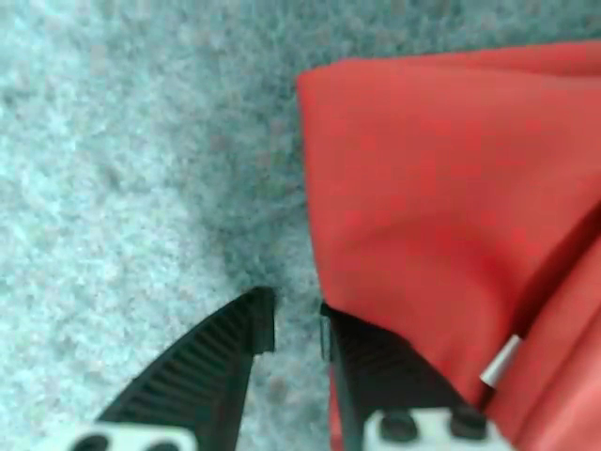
the spot at pixel (233, 327) to the spot at pixel (249, 187) straight line (mm)	42
distance from camera to the spot at pixel (515, 225) (mm)	107
the spot at pixel (333, 163) camera distance (mm)	109
the spot at pixel (529, 144) depth from viewpoint (mm)	100
